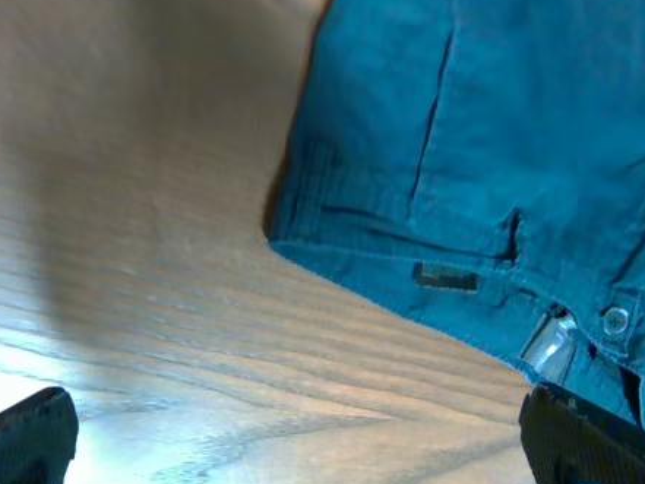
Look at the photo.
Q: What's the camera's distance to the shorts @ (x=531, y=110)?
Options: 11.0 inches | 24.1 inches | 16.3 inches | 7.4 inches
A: 11.0 inches
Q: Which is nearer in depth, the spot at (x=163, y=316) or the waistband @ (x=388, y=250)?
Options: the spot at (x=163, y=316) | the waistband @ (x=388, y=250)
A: the spot at (x=163, y=316)
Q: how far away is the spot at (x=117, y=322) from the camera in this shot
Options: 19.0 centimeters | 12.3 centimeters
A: 19.0 centimeters
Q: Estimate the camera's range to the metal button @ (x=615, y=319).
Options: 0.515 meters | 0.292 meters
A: 0.292 meters
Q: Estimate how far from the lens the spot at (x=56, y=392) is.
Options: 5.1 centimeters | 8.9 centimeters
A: 8.9 centimeters
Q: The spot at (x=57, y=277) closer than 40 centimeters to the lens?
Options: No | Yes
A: Yes
